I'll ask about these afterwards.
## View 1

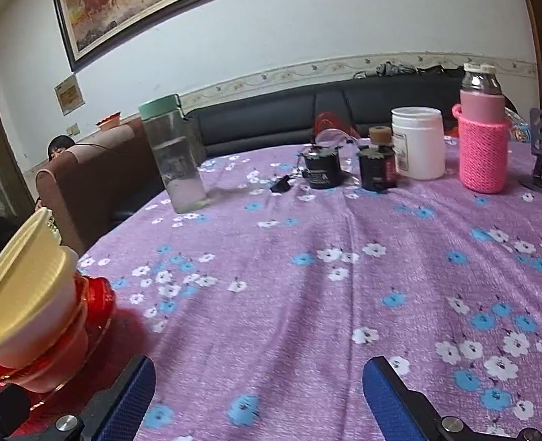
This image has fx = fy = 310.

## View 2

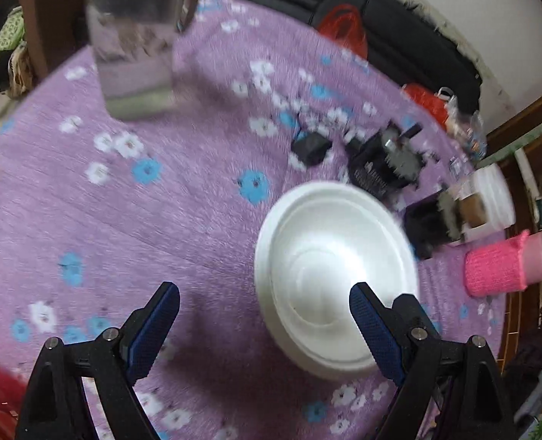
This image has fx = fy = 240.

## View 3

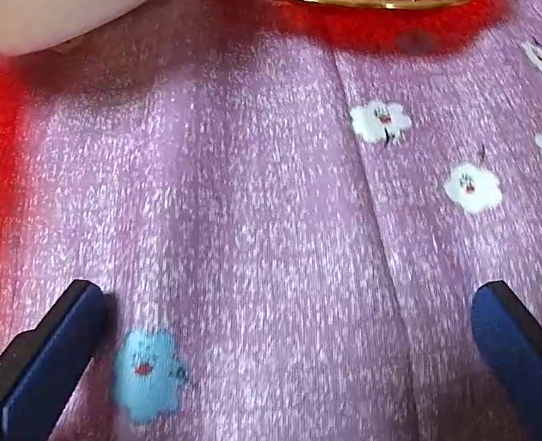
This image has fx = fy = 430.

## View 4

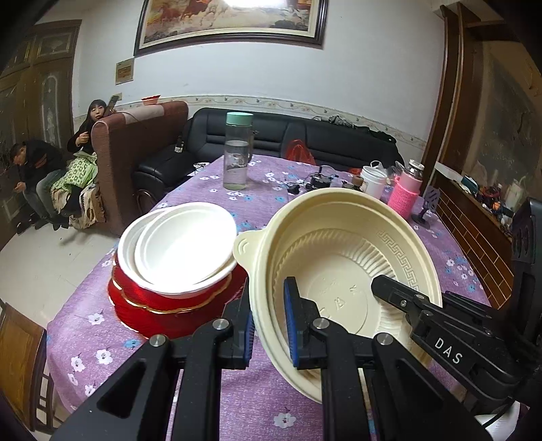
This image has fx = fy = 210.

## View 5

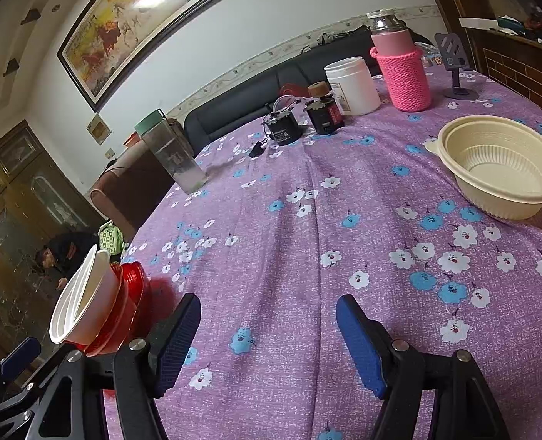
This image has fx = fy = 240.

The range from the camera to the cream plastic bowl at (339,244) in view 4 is 0.16 m.
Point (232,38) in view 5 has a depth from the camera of 1.32 m.
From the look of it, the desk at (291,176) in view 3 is 0.13 m from the camera.
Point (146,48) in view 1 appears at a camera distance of 1.76 m.
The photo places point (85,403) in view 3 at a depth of 0.10 m.
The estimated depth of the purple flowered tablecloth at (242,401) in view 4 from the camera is 0.17 m.
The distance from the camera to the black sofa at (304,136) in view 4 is 1.49 m.
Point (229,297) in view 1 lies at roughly 0.30 m from the camera.
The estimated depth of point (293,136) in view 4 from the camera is 1.48 m.
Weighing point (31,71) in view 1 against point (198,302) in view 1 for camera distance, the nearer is point (198,302) in view 1.
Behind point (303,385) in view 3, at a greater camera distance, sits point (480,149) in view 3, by 0.03 m.
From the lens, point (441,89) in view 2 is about 0.83 m away.
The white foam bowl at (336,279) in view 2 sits 0.17 m from the camera.
